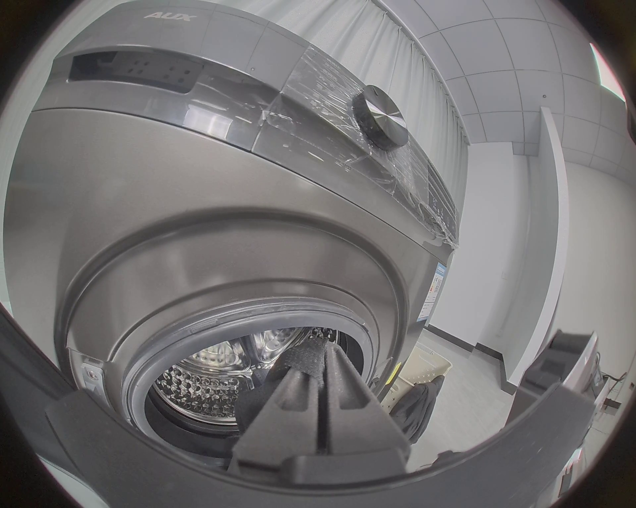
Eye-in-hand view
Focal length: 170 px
pixel (377, 189) depth value = 14.0 cm
pixel (353, 142) distance from viewpoint = 10.9 cm
farther from viewpoint pixel (414, 243) vs pixel (476, 232) = pixel (476, 232)
